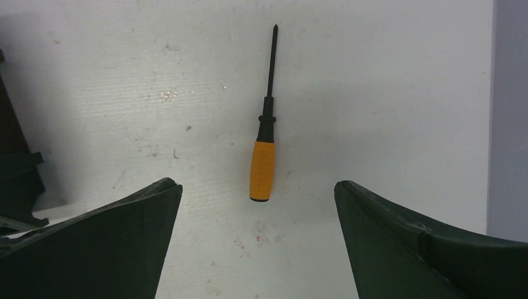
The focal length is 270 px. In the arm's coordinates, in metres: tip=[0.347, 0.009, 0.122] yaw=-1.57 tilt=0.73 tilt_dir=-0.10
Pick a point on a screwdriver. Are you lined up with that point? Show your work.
Screwdriver: at (263, 161)
Going straight down, the gripper lands at: (247, 150)
Offset right in the picture ≈ 0.014 m
Offset up in the picture ≈ -0.007 m
Picture right, in the arm's axes = (cos(yaw), sin(yaw)) = (cos(-1.57), sin(-1.57)) = (0.001, -1.000)
Picture up, in the arm's axes = (-sin(yaw), cos(yaw)) = (1.000, 0.001)
Move = offset right * picture right + offset up * picture up = 0.014 * (0.001, -1.000) + (-0.007) * (1.000, 0.001) = (-0.007, -0.014) m
Target = tip + move = (0.347, 0.009) + (-0.007, -0.014) = (0.340, -0.005) m
Distance to move = sqrt((-0.007)^2 + (-0.014)^2) = 0.016 m
Lined up (within 0.02 m)? 0.016 < 0.02, so yes
